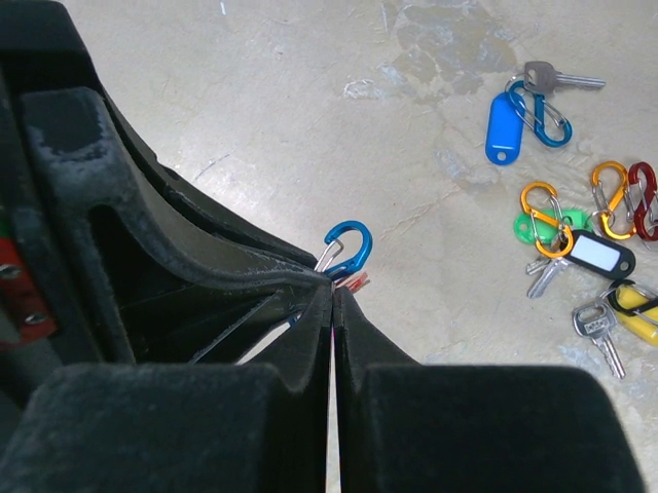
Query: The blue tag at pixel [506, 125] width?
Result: 2.2 centimeters
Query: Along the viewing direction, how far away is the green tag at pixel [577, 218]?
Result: 26.0 centimeters
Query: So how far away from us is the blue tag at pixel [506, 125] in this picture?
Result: 26.5 centimeters
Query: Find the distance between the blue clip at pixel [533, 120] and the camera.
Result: 26.4 centimeters
